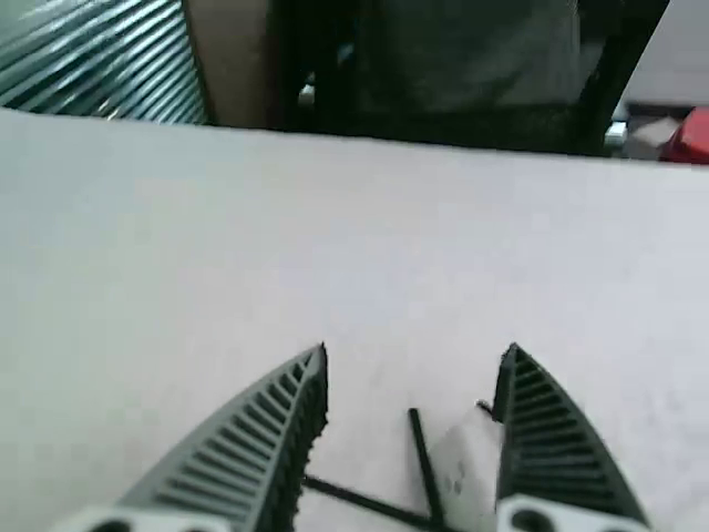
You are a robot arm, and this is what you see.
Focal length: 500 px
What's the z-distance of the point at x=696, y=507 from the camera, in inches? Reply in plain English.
The point at x=696, y=507 appears at a camera distance of 8.3 in.

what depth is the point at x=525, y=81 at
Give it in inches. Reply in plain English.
The point at x=525, y=81 lies at roughly 22.5 in from the camera.

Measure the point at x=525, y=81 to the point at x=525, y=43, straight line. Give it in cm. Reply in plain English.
distance from the point at x=525, y=81 to the point at x=525, y=43 is roughly 4.2 cm

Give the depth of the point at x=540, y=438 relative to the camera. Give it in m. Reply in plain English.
From where the picture was taken, the point at x=540, y=438 is about 0.093 m away.

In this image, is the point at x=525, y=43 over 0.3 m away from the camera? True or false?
True.

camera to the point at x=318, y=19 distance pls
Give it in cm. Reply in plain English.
Seen from the camera, the point at x=318, y=19 lies at a depth of 56.2 cm.

